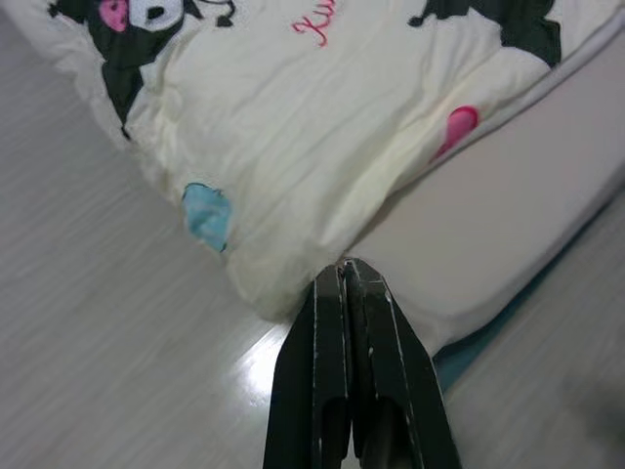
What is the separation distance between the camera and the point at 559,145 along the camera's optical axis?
0.440 metres

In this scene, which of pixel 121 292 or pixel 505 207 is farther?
pixel 121 292

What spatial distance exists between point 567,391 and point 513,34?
2.318 feet

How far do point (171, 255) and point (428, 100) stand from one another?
63.6 cm

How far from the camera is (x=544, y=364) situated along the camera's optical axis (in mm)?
817

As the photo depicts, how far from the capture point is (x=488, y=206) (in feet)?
1.379

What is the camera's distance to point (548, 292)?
0.850 m

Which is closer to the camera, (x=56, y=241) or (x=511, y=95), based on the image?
(x=511, y=95)

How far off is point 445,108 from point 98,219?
780mm

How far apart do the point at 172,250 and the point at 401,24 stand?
63.2 centimetres

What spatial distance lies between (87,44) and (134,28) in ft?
0.283

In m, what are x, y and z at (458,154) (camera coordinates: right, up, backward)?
(0.155, 0.090, -0.435)

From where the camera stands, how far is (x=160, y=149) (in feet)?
1.605

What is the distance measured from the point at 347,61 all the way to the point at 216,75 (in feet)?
0.478

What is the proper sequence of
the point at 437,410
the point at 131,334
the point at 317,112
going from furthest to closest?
the point at 131,334 → the point at 317,112 → the point at 437,410

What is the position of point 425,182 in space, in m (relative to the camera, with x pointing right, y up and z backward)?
(0.116, 0.059, -0.425)

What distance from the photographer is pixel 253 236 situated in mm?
432

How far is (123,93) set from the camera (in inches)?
19.00

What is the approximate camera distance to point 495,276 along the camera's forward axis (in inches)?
16.04

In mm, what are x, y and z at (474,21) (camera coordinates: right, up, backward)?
(178, 245, -448)

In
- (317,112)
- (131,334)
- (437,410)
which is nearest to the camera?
(437,410)

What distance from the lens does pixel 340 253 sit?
1.304 feet

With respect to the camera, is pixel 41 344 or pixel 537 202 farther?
pixel 41 344
